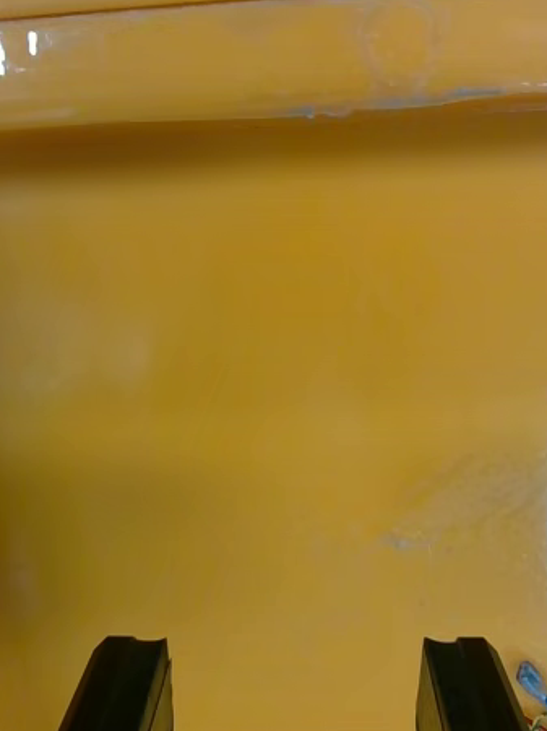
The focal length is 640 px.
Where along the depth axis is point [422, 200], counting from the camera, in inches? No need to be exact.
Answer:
6 in
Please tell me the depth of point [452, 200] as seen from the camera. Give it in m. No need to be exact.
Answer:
0.16 m
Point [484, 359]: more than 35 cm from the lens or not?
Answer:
no
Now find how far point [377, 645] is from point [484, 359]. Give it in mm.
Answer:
110 mm
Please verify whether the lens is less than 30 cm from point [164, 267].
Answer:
yes
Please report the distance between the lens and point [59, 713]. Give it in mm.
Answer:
247 mm
